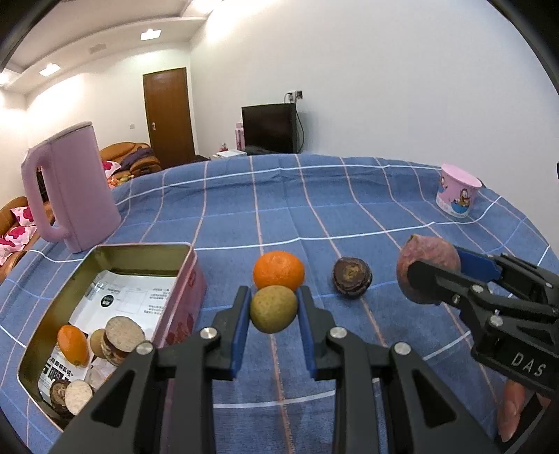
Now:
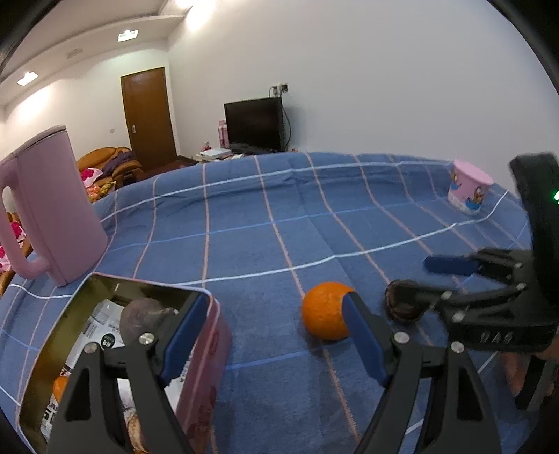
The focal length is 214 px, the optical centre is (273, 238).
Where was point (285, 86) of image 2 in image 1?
[300, 92]
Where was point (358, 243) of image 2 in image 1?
[326, 231]
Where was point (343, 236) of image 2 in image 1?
[313, 224]
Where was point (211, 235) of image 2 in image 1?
[204, 219]
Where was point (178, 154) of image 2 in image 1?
[196, 153]
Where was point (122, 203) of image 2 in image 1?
[136, 190]
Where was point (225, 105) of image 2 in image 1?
[243, 108]
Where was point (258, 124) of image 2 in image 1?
[273, 129]
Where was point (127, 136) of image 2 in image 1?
[147, 132]
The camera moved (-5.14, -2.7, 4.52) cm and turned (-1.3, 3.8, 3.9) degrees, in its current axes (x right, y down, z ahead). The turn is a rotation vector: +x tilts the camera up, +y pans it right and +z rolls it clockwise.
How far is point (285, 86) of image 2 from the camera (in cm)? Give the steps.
Match in image 1: (300, 92)
Lens distortion: too large to triangulate
Estimated depth ≈ 133.8 cm
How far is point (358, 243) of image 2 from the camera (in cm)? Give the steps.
Match in image 1: (326, 231)
Lens distortion: too large to triangulate
Estimated depth ≈ 24.4 cm
